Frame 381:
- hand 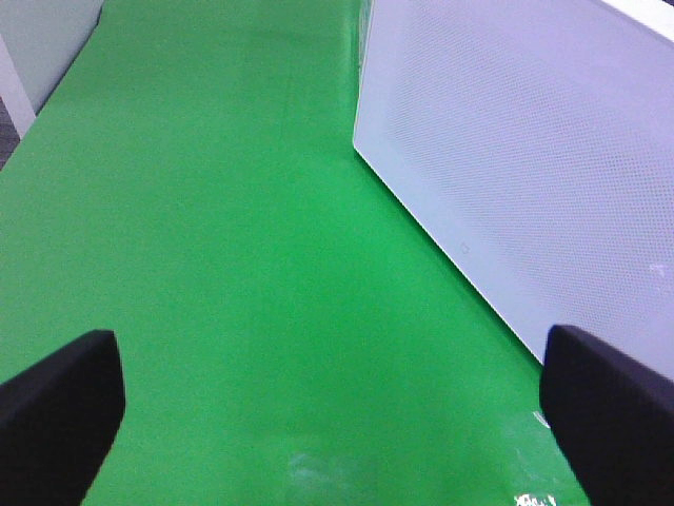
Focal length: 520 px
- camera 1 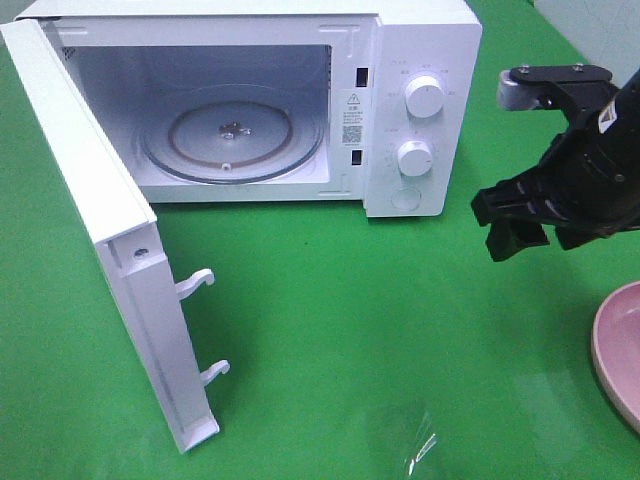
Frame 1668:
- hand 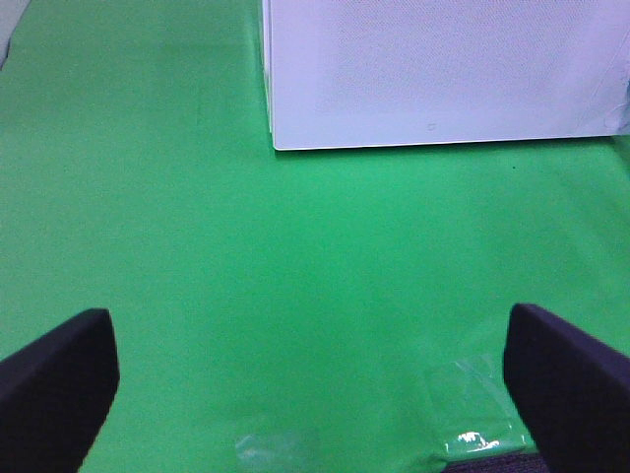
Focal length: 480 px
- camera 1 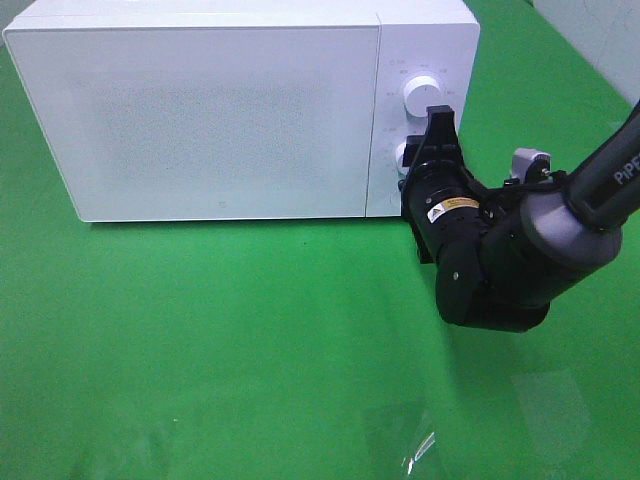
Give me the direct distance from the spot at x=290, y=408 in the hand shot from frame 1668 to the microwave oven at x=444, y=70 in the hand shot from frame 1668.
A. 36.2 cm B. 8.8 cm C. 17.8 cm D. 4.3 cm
A
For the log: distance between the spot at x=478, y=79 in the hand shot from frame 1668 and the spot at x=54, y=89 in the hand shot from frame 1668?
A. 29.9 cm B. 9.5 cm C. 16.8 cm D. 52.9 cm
D
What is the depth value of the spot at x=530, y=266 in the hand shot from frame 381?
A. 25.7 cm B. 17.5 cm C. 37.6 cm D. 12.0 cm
C
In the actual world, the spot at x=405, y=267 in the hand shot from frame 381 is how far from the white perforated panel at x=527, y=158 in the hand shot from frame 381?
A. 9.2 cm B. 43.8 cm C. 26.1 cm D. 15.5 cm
D
